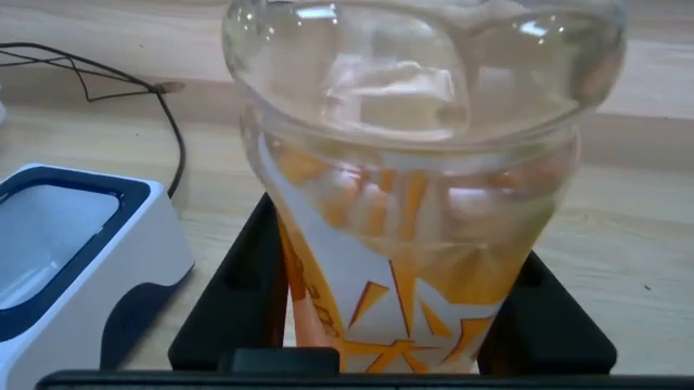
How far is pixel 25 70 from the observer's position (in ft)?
1.745

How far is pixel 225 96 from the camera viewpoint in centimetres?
47.7

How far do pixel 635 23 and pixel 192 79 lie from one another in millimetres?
557

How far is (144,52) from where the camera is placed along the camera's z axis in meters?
0.522

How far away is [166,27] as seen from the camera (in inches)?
19.44

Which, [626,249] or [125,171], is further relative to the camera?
[125,171]

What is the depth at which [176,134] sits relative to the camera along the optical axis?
1.286 ft

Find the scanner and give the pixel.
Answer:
(65, 260)

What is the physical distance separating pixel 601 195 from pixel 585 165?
4.8cm

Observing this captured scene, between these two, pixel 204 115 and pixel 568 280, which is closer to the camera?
pixel 568 280

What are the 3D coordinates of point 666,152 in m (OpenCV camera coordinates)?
(0.328, -0.043, 0.362)

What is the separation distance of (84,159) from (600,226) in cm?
46.8

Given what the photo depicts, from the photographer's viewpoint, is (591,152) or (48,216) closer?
(48,216)

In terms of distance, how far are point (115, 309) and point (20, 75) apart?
556mm

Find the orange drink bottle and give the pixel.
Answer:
(423, 217)

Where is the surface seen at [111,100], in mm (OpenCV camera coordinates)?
(-308, -124, 467)

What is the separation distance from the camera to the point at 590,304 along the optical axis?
0.223 meters

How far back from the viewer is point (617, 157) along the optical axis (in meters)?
0.355

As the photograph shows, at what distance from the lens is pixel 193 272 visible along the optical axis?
0.240m
